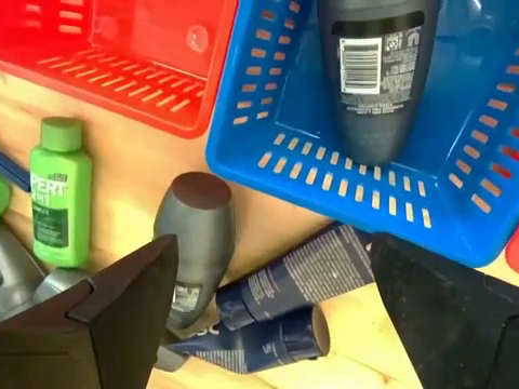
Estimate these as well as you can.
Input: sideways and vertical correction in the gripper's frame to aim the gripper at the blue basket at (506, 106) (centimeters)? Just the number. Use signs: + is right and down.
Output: (9.2, -4.0)
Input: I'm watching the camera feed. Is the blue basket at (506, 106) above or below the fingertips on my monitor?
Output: above
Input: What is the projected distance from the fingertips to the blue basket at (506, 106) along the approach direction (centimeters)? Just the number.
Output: 4.7
